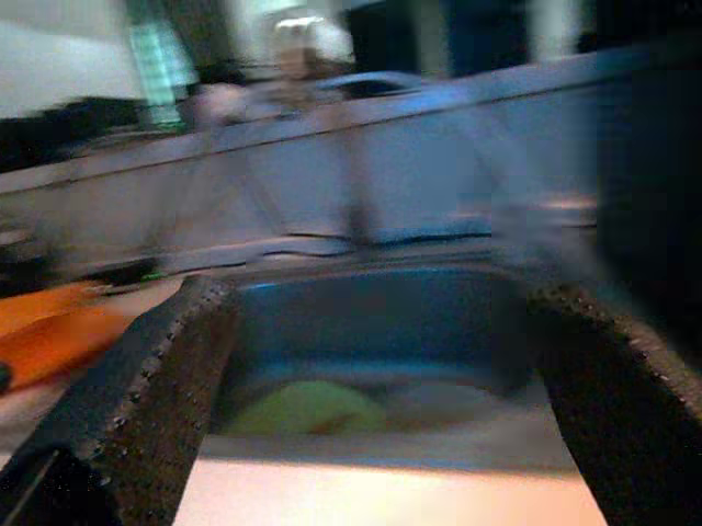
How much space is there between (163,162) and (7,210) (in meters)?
0.422

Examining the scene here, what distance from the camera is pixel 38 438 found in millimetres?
54

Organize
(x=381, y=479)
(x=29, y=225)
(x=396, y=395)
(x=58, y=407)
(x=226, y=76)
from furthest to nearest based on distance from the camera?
(x=29, y=225) > (x=226, y=76) > (x=396, y=395) > (x=381, y=479) > (x=58, y=407)

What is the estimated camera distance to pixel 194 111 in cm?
75.2

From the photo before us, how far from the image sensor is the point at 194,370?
7.9 centimetres

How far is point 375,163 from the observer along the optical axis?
659 millimetres

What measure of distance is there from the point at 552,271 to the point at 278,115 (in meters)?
0.435

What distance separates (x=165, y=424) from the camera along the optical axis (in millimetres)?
68

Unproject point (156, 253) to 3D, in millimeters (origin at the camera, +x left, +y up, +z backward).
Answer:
(360, 7, -819)

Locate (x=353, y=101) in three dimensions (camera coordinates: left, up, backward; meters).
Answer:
(-0.006, 0.221, -0.621)

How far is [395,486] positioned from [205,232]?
2.063 feet

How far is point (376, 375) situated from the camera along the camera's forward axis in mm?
643

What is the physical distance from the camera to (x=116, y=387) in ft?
0.198

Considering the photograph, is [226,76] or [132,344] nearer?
[132,344]

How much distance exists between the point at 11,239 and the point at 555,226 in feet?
3.111

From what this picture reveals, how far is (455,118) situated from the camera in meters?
0.604

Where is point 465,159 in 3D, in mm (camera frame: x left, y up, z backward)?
(-165, 140, -626)

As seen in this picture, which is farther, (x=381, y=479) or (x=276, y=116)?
(x=276, y=116)

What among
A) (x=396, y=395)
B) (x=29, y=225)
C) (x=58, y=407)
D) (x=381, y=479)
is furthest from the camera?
(x=29, y=225)

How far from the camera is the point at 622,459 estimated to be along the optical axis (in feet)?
0.233

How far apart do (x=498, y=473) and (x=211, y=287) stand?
0.227 m

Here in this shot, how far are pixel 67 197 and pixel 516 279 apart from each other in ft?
2.683
